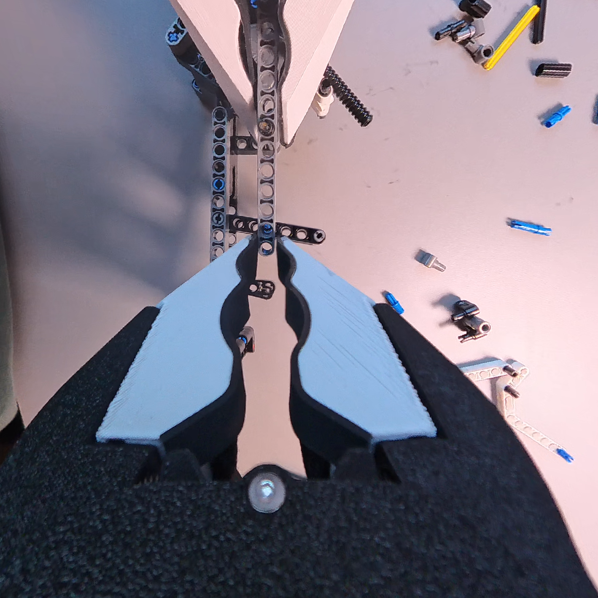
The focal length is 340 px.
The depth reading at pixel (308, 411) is 0.073m.
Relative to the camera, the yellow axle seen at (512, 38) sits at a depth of 0.197m.
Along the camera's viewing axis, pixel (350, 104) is 0.195m out.
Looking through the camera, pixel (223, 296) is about 0.097m away.
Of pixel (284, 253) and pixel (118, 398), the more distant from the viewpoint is pixel (284, 253).
